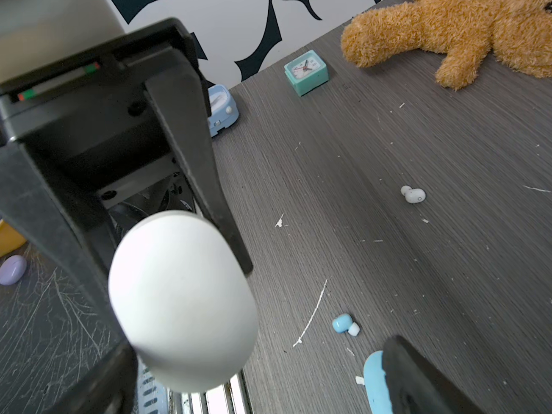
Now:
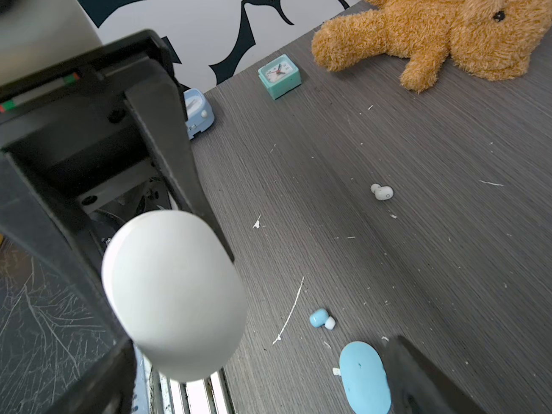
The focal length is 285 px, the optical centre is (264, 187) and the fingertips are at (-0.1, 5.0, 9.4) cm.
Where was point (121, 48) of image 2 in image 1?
[144, 37]
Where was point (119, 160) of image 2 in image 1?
[140, 154]
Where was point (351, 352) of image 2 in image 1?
[376, 362]
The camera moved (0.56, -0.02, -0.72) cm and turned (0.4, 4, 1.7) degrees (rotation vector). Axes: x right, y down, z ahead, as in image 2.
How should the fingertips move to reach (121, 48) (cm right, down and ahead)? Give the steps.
Same point in image 1: (144, 37)
Lens distortion: small
Without the rotation = (144, 37) rotated by (-0.4, -4, -1.7) degrees = (116, 39)
Shift in y = 39 - 48 = -9 px, too small to triangulate
Estimated depth ~ 12.6 cm
Right of the camera ~ -6.3 cm
Down from the camera ~ -5.8 cm
From the fingertips = (right, down, depth) - fingertips = (-6.3, -5.8, 12.6) - (-0.1, 5.0, 9.4) = (-6.2, -10.8, 3.2) cm
Is that point where the fingertips would close? no
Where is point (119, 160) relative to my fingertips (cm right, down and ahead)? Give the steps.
Same point in image 1: (140, 154)
Lens distortion: small
Without the rotation = (140, 154) rotated by (-0.4, -4, -1.7) degrees = (115, 159)
Shift in x = 115 - 119 = -4 px, too small to triangulate
Estimated depth ~ 15.2 cm
Right of the camera = (x - centre x) * depth / focal length = (119 - 264) * 15.2 / 285 = -7.7 cm
Down from the camera = (y - centre y) * depth / focal length = (160 - 187) * 15.2 / 285 = -1.4 cm
From the fingertips = (right, down, depth) - fingertips = (-7.7, -1.4, 15.2) - (-0.1, 5.0, 9.4) = (-7.6, -6.4, 5.8) cm
Is that point where the fingertips would close? no
